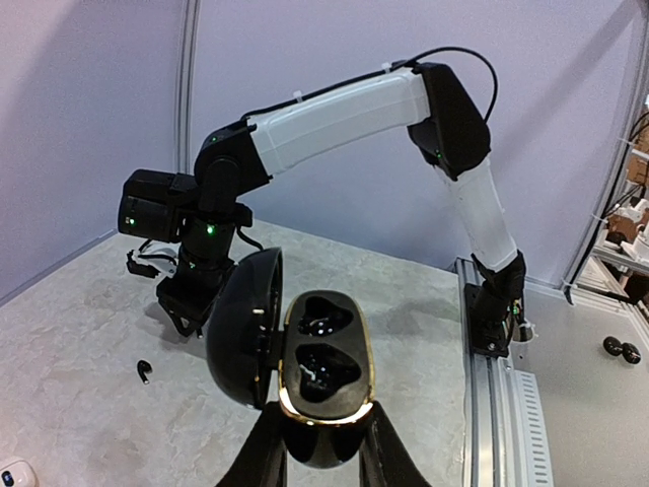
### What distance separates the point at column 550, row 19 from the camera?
about 48.9 cm

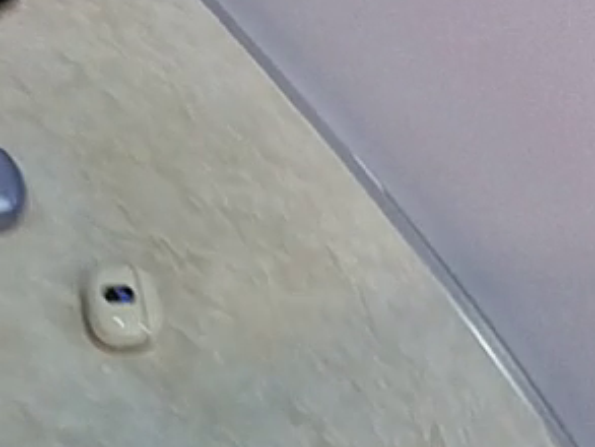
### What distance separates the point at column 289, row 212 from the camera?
about 55.6 cm

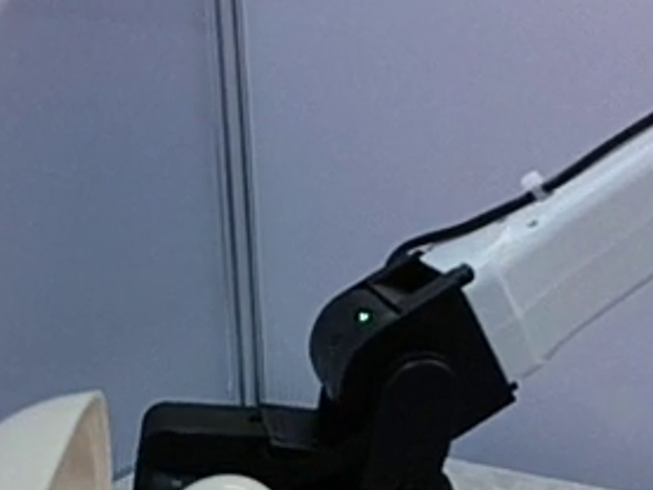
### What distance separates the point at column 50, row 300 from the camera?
about 75.4 cm

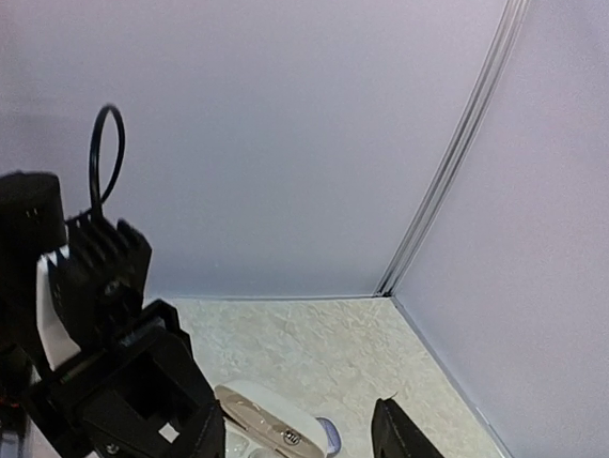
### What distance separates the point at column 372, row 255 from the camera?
about 81.8 cm

